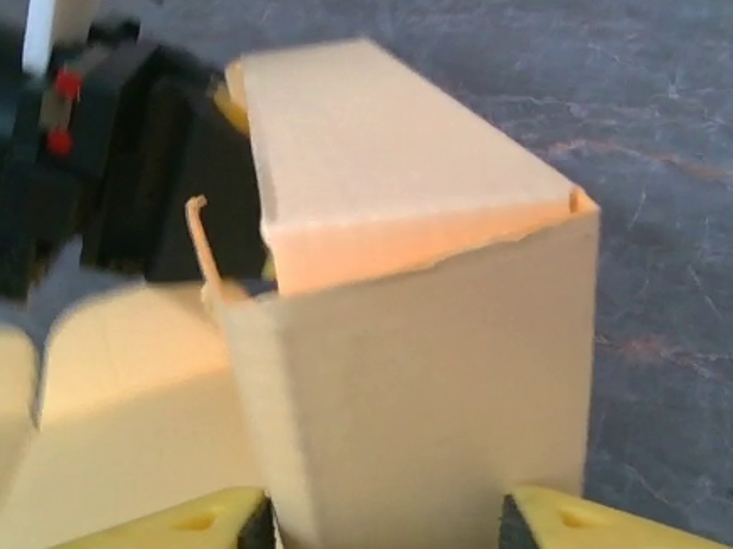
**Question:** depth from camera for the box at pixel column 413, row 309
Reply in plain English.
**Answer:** The camera sees the box at pixel column 413, row 309 at a depth of 0.075 meters.

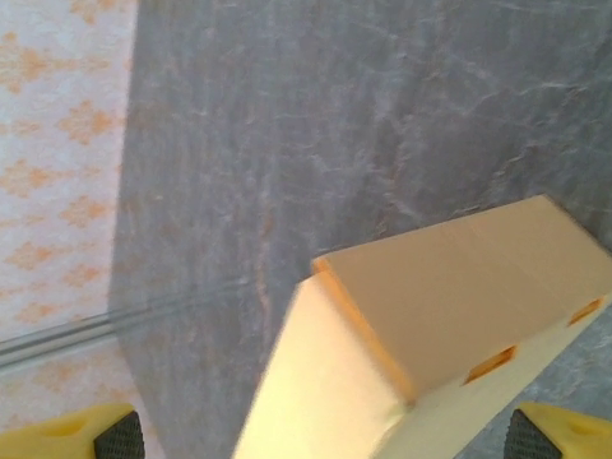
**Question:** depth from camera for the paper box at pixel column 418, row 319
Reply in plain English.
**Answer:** The camera sees the paper box at pixel column 418, row 319 at a depth of 0.115 meters.

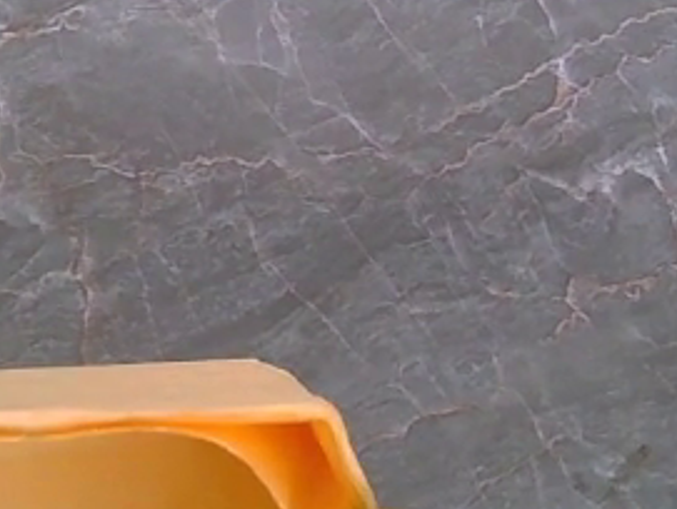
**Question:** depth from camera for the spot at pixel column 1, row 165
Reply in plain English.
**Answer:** The camera sees the spot at pixel column 1, row 165 at a depth of 0.218 meters.

